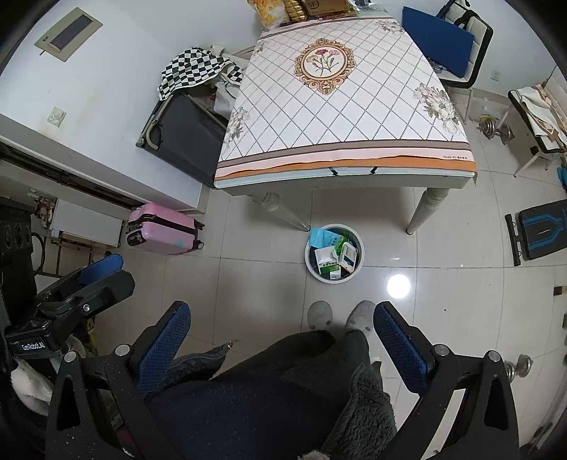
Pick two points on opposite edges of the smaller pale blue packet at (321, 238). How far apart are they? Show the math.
Real size ≈ 13.1 cm
Edge pixels: (309, 235), (337, 244)
Size in pixels = sqrt((337 - 309)^2 + (244 - 235)^2) = 29 px
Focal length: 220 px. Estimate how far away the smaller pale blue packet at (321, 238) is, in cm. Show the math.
Distance = focal length * real size / size in pixels = 220 * 13.1 / 29 = 99.4 cm
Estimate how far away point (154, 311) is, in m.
1.573
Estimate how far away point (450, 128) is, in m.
0.357
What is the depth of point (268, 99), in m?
0.588
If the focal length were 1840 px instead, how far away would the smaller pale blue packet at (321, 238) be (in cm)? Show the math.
Distance = focal length * real size / size in pixels = 1840 * 13.1 / 29 = 831.2 cm
